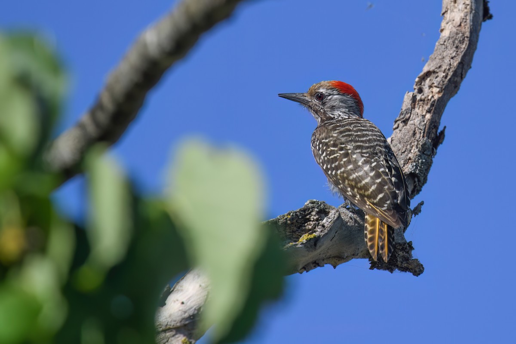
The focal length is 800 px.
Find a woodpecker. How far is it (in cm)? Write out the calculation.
Position in the image: (357, 161)
Opposite edges: (318, 82), (392, 250)
Size in pixels = sqrt((392 - 318)^2 + (250 - 82)^2) = 184 px
Real size ≈ 13.5 cm
Distance = focal length * real size / size in pixels = 800 * 13.5 / 184 = 58.7 cm
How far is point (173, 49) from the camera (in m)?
0.253
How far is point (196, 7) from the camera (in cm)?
25.1
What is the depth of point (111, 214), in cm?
22.9
